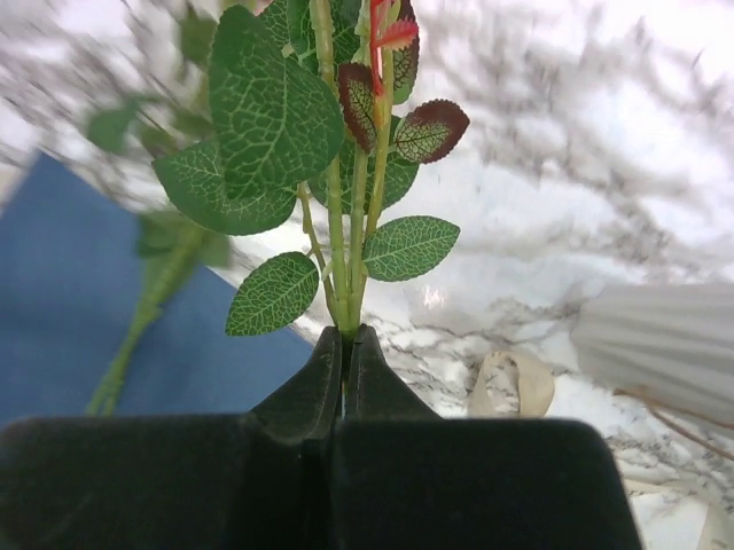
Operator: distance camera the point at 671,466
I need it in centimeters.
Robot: 34.1
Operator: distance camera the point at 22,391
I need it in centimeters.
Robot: 32.6
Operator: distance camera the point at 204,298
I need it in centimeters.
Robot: 33.1
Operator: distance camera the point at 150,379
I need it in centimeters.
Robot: 32.9
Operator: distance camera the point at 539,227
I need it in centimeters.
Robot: 34.0
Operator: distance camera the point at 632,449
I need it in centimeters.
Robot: 34.0
